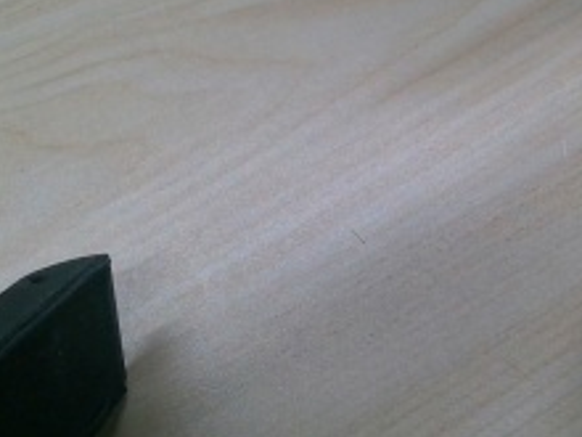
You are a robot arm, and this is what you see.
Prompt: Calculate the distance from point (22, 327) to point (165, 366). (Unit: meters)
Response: The distance is about 0.036 meters.

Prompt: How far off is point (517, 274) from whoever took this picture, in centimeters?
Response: Somewhere near 10.3 centimeters.

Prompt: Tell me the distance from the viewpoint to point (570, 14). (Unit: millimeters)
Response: Looks like 133 millimeters.

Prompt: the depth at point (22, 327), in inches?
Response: Close to 2.7 inches.

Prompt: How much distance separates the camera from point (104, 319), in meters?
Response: I'd estimate 0.084 meters.

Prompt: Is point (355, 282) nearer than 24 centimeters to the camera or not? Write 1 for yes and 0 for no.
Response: 1

